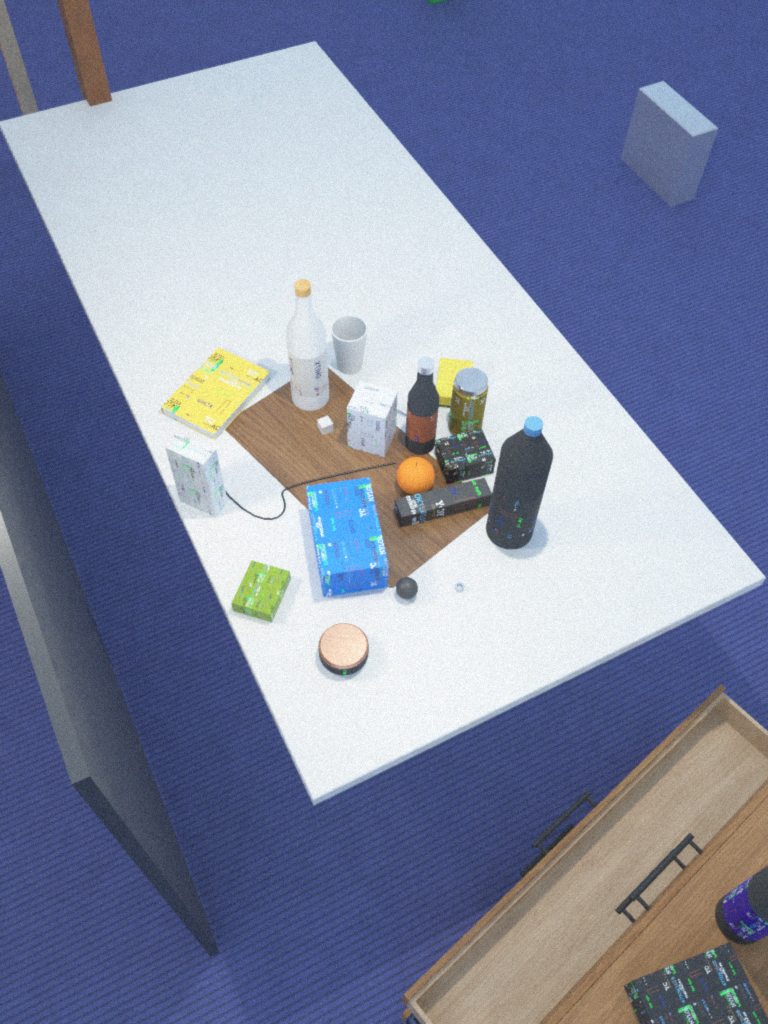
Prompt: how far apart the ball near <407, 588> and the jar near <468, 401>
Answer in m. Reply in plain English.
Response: Straight-line distance, the ball near <407, 588> to the jar near <468, 401>: 0.38 m.

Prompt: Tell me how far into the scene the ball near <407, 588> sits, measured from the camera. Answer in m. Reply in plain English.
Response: The image puts the ball near <407, 588> at a depth of 1.64 m.

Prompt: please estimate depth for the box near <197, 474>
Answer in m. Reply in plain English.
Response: The box near <197, 474> is at a depth of 1.66 m.

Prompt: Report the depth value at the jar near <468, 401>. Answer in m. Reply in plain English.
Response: Along the camera's viewing axis, the jar near <468, 401> is 1.77 m out.

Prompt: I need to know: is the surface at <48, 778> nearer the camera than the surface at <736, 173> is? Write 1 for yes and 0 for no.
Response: 1

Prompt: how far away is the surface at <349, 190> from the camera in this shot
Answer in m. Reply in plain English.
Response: From where the picture was taken, the surface at <349, 190> is about 2.30 m away.

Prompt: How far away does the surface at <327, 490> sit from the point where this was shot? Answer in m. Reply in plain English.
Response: The surface at <327, 490> has a depth from the camera of 1.70 m.

